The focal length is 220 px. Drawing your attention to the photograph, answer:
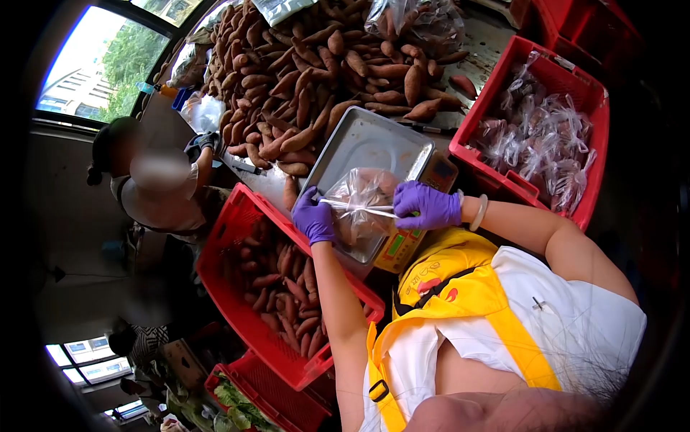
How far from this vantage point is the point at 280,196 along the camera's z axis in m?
0.713

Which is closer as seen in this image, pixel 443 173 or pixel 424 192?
pixel 424 192

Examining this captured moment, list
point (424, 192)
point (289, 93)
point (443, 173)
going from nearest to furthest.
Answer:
1. point (424, 192)
2. point (443, 173)
3. point (289, 93)

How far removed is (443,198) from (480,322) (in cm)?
23.9

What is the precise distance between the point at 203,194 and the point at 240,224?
0.960ft

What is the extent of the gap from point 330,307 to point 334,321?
0.027 metres

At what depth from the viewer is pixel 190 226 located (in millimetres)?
731

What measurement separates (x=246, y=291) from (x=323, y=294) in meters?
0.555

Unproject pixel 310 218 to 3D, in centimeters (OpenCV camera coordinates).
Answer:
(-9.9, 0.6, 46.7)

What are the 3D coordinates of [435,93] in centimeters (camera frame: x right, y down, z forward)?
(22.6, -35.2, 53.6)

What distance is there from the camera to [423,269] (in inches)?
16.22

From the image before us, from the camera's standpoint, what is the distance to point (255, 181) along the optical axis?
2.514 ft

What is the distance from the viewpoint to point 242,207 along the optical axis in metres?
0.724

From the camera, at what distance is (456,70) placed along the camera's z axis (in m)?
0.559

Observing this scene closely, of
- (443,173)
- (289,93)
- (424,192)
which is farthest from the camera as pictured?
(289,93)

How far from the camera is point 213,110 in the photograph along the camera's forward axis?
0.777 meters

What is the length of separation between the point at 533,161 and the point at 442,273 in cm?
41.9

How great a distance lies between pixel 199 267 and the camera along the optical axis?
2.251 ft

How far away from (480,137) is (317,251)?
535 millimetres

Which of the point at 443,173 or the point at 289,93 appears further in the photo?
the point at 289,93

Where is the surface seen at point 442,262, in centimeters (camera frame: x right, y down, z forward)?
(16.5, 8.9, 39.7)

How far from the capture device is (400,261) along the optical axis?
0.562m
